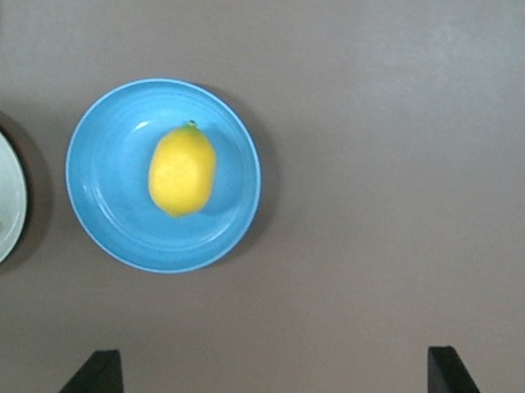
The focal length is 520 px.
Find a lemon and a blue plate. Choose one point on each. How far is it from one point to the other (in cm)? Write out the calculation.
Lemon: pixel (183, 162), depth ≈ 47.7 cm
Blue plate: pixel (114, 140), depth ≈ 53.1 cm
Gap across the image ≈ 8.7 cm
Depth gap = 53.1 − 47.7 = 5.4 cm
Distance = √(gap across the image² + depth gap²) = √(8.7² + 5.4²) = 10.2 cm
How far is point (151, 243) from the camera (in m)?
0.54
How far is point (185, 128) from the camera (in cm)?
50.0
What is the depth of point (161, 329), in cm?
57.1
